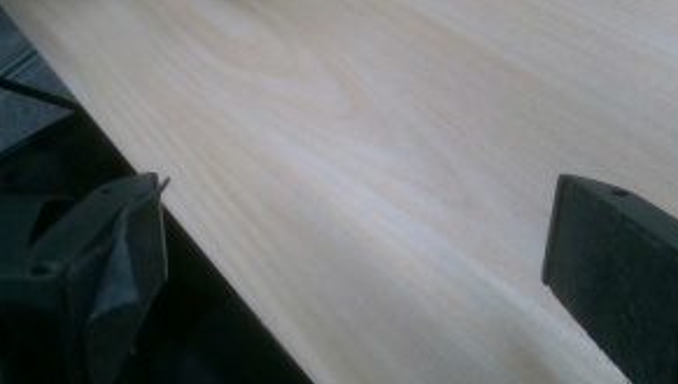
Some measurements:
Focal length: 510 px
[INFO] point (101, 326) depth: 7.0 centimeters
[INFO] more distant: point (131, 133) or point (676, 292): Point (131, 133)
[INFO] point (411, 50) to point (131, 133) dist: 10.4 centimeters
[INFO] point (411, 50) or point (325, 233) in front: Point (325, 233)
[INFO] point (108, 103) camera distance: 18.8 centimeters
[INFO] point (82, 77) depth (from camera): 19.8 centimeters
